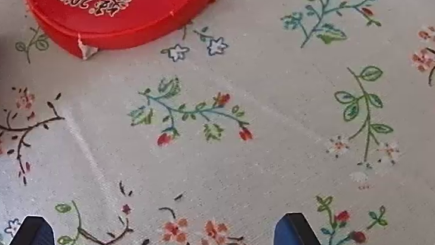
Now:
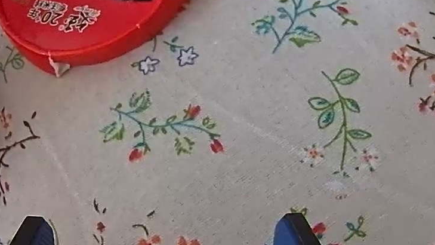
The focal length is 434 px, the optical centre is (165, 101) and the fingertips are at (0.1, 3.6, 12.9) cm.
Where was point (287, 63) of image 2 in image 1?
[315, 58]
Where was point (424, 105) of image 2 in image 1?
out of view
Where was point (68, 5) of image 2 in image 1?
out of view
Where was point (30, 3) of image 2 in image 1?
out of view
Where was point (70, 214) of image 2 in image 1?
[94, 195]
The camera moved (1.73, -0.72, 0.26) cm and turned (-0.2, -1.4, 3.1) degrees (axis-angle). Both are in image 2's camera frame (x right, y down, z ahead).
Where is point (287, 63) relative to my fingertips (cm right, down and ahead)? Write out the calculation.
Same point in image 1: (315, 58)
Lens distortion: too large to triangulate
Estimated depth ≈ 17.6 cm
Right of the camera ≈ 5.1 cm
Down from the camera ≈ -1.6 cm
From the fingertips = (right, down, depth) − fingertips = (5.1, -1.6, 17.6) − (0.1, 3.6, 12.9) = (5.0, -5.2, 4.7) cm
Between the fingers? no
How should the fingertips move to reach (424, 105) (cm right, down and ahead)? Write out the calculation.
Same point in image 1: out of view, so can't triangulate
Estimated depth ≈ 15.0 cm
Right of the camera ≈ 10.3 cm
Down from the camera ≈ 0.2 cm
From the fingertips = (right, down, depth) − fingertips = (10.3, 0.2, 15.0) − (0.1, 3.6, 12.9) = (10.2, -3.4, 2.1) cm
Between the fingers? no
